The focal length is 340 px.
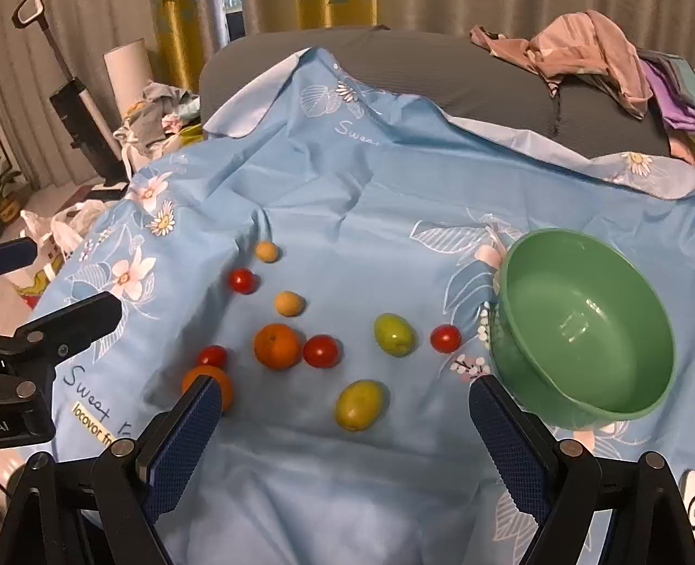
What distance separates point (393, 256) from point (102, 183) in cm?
156.8

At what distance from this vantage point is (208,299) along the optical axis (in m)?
0.328

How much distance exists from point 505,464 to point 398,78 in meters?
0.622

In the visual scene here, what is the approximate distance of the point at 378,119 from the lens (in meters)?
0.562

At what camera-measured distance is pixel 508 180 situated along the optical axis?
49.6 centimetres

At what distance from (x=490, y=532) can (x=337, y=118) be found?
658 mm

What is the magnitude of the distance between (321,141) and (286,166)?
0.093 metres

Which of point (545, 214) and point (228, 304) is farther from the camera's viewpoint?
point (545, 214)

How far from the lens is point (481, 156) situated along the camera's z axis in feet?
1.837

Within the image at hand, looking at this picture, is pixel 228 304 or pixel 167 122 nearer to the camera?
pixel 228 304

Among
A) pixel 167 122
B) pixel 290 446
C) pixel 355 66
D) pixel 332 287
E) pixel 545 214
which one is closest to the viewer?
pixel 290 446

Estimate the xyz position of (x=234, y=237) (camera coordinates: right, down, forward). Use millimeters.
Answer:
(-132, -52, 378)

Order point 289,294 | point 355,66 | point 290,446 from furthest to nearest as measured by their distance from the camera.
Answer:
point 355,66, point 289,294, point 290,446

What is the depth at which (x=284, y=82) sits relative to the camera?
57.1 cm

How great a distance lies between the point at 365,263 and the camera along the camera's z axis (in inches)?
15.27

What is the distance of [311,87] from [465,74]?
0.960 feet

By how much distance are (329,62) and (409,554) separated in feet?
2.309

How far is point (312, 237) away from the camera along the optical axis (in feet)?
1.346

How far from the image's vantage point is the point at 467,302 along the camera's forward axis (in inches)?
12.54

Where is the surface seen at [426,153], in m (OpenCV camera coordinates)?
(0.145, -0.235, 0.570)

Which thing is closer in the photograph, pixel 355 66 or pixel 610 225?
pixel 610 225

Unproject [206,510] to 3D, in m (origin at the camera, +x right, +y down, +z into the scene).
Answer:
(-0.112, 0.181, 0.206)

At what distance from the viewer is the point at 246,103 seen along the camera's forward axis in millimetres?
609
